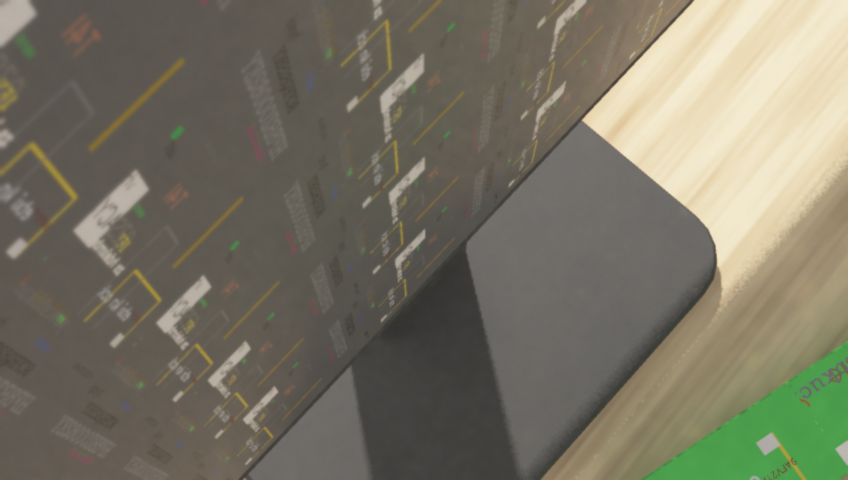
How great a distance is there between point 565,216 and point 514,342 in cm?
6.2

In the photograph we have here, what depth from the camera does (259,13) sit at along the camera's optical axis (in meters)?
0.223

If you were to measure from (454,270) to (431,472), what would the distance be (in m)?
0.089

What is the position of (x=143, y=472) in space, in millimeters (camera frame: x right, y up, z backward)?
(-78, -64, -376)

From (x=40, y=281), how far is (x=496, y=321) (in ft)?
1.241

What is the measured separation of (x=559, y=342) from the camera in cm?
59.1

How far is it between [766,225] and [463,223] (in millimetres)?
186

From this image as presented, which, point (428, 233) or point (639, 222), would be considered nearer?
point (428, 233)

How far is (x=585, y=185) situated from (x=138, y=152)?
40.5 centimetres

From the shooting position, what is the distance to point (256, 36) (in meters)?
0.229

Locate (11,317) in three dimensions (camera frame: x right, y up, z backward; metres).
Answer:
(-0.070, -0.013, -0.230)

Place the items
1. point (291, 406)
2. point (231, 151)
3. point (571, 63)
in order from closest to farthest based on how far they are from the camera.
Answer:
point (231, 151) < point (571, 63) < point (291, 406)

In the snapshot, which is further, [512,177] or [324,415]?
[324,415]

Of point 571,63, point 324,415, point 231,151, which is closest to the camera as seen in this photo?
point 231,151

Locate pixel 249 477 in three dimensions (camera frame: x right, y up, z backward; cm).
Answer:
(-7.4, -10.1, -57.6)

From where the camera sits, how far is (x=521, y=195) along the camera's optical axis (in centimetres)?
60.9

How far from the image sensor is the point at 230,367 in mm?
371

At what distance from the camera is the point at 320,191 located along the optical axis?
32.2 centimetres

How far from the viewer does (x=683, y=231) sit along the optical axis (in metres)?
0.605

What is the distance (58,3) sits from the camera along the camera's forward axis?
172mm

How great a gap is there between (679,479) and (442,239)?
150 mm

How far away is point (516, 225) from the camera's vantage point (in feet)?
1.987
